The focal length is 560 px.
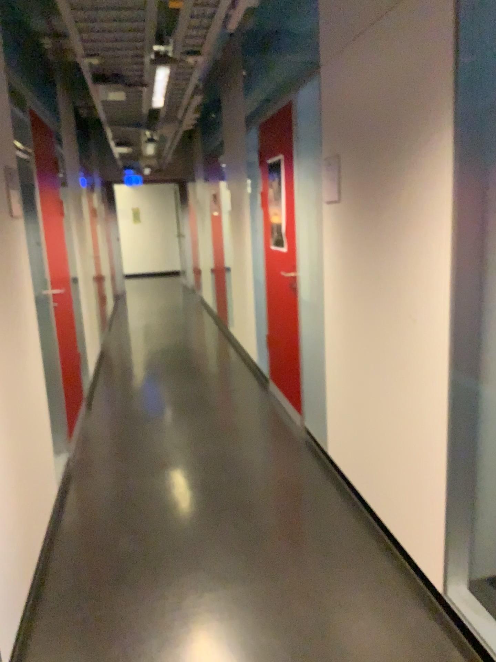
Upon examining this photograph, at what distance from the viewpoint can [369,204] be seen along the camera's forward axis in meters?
2.34

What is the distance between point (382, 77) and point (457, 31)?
44 cm

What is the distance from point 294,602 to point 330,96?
2.17 m

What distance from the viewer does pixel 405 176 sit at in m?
1.99

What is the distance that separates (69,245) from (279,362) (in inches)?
69.6

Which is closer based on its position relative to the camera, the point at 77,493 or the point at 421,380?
the point at 421,380

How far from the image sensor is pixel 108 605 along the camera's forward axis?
216 centimetres

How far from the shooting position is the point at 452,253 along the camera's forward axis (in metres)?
1.76

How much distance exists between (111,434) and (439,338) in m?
2.71

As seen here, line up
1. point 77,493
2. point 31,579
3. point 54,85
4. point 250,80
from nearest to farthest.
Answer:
point 31,579 → point 77,493 → point 54,85 → point 250,80

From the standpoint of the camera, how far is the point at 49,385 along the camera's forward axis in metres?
3.15

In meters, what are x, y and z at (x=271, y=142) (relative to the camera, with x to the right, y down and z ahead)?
(0.17, -1.30, 4.00)

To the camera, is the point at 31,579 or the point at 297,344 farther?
the point at 297,344

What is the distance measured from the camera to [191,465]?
11.0ft

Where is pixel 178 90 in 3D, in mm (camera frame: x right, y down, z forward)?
(-459, -1558, 3732)

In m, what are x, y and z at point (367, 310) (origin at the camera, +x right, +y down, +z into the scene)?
(0.53, -0.06, 2.46)

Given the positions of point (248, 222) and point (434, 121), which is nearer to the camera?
point (434, 121)

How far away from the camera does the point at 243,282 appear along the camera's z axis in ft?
15.9

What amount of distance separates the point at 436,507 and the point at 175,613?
105 centimetres

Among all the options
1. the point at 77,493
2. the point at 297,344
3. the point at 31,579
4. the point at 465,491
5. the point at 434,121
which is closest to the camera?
the point at 434,121

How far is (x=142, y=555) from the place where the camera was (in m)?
2.47

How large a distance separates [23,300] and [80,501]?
3.86ft

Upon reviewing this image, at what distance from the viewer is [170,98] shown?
153 inches
